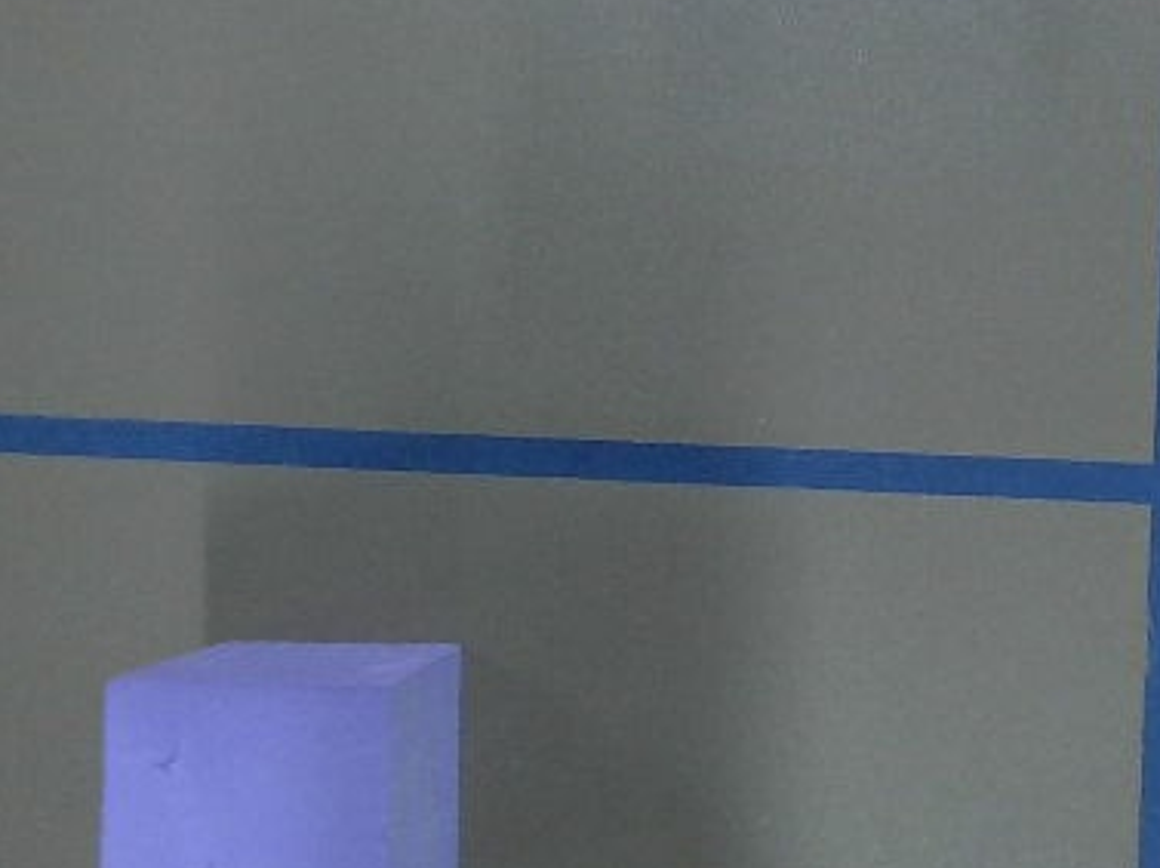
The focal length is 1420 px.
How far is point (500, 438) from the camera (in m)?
0.358
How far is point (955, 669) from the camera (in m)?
0.354
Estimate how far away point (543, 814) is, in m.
0.354
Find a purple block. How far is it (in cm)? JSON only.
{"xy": [281, 801], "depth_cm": 29.5}
